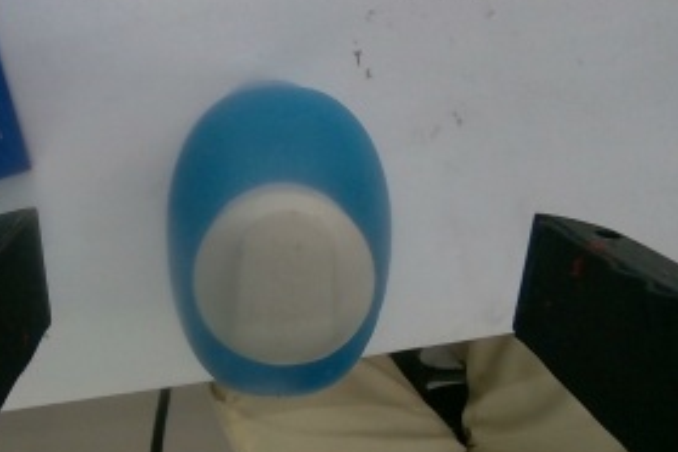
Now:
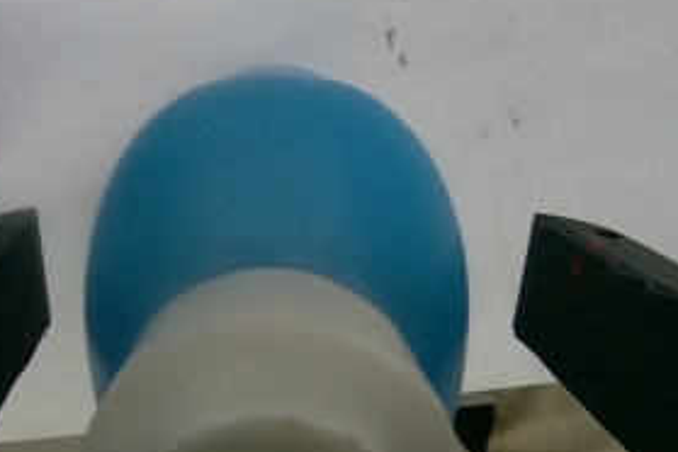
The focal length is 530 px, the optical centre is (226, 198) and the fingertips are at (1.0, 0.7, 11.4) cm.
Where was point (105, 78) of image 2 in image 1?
[129, 93]
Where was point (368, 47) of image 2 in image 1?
[340, 64]
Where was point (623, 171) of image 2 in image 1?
[545, 159]
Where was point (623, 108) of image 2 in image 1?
[542, 109]
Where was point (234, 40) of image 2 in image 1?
[233, 60]
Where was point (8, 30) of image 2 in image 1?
[49, 55]
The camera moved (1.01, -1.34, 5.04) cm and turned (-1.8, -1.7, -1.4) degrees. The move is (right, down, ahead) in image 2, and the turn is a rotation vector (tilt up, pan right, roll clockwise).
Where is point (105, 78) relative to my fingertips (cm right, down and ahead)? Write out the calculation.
Match in image 1: (129, 93)
Lens distortion: small
Without the rotation = (129, 93) rotated by (1.8, 1.7, 1.4) degrees = (147, 74)
Parallax in x = 147 - 105 = 42 px
Pixels from centre = 147 - 226 = -79 px
Depth = (focal length * move right - pixels from centre * move ahead) / parallax = (530 * 1.01 - (-79) * 5.04) / 42 = (535.3 - (-398.16)) / 42 = 933.46 / 42 = 22.2 cm
Right of the camera = (x - centre x) * depth / focal length = (105 - 226) * 22.2 / 530 = -5.1 cm
Down from the camera = (y - centre y) * depth / focal length = (78 - 198) * 22.2 / 530 = -5.0 cm
Offset = (right, down, depth) - fingertips = (-5.1, -5.0, 22.2) - (1.0, 0.7, 11.4) = (-6.1, -5.7, 10.8) cm
Between the fingers? no
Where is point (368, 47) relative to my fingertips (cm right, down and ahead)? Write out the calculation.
Match in image 1: (340, 64)
Lens distortion: small
Without the rotation = (340, 64) rotated by (1.8, 1.7, 1.4) degrees = (361, 48)
Parallax in x = 361 - 368 = -7 px, too small to triangulate
Depth by eye ~ 21.3 cm
Right of the camera = (x - centre x) * depth / focal length = (368 - 226) * 21.3 / 530 = 5.7 cm
Down from the camera = (y - centre y) * depth / focal length = (47 - 198) * 21.3 / 530 = -6.1 cm
Offset = (right, down, depth) - fingertips = (5.7, -6.1, 21.3) - (1.0, 0.7, 11.4) = (4.7, -6.8, 9.9) cm
Between the fingers? no
